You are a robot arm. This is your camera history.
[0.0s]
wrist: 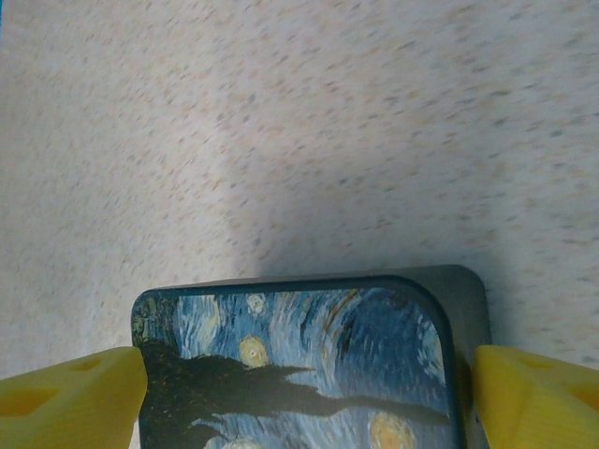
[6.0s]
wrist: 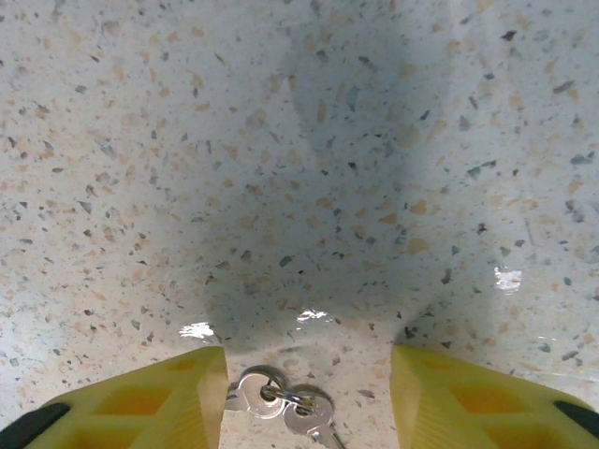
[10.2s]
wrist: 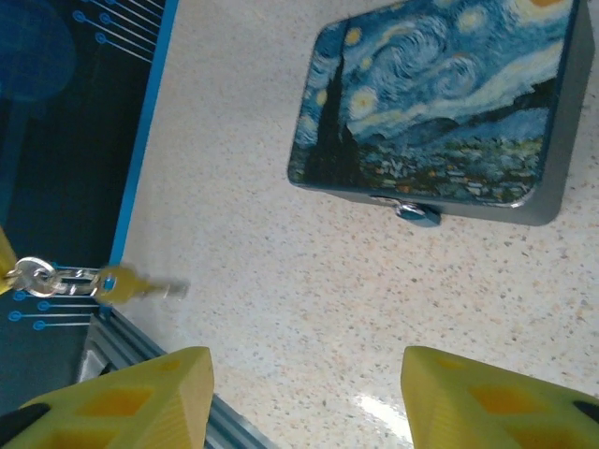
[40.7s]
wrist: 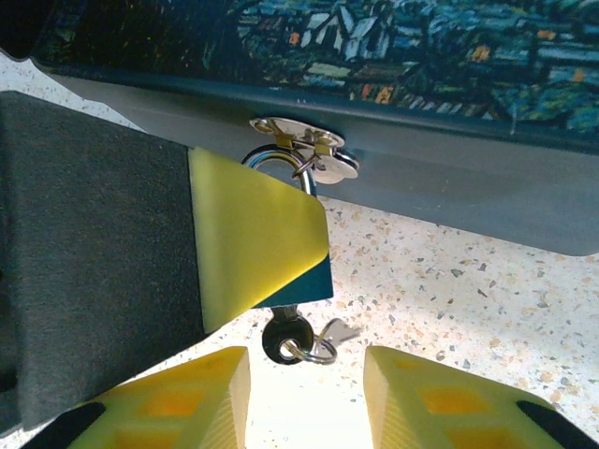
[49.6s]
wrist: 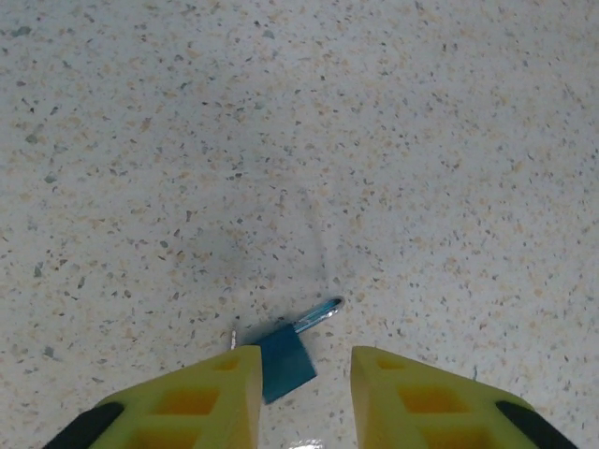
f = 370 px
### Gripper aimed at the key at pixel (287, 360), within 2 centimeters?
No

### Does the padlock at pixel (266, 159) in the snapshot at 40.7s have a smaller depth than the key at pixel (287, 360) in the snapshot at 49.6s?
Yes

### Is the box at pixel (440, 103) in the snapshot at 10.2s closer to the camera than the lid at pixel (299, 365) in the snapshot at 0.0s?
No

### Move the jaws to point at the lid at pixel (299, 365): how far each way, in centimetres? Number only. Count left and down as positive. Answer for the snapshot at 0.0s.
(0, 1)

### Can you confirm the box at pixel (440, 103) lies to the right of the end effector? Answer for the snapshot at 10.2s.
Yes

